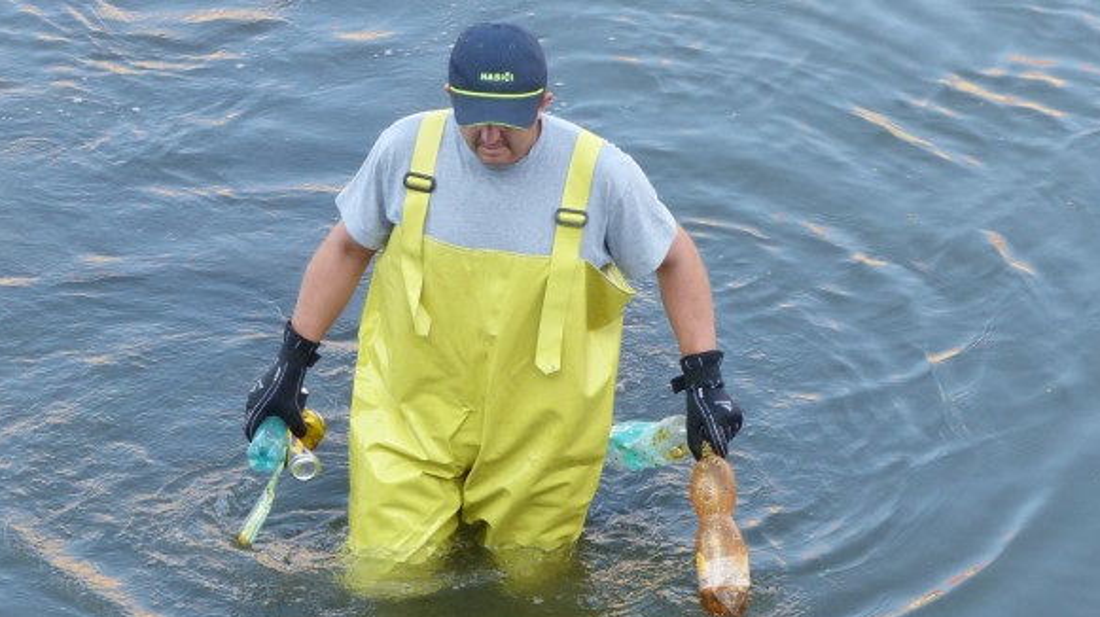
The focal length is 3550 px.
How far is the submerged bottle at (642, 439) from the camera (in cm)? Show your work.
Opposite edges: (607, 449), (686, 439)
Actual span ≈ 27.8 cm
Apparent span = sqrt((686 - 607)^2 + (449 - 439)^2) = 80 px
Distance from the camera = focal length * actual span / apparent span = 3550 * 27.8 / 80 = 1233.6 cm
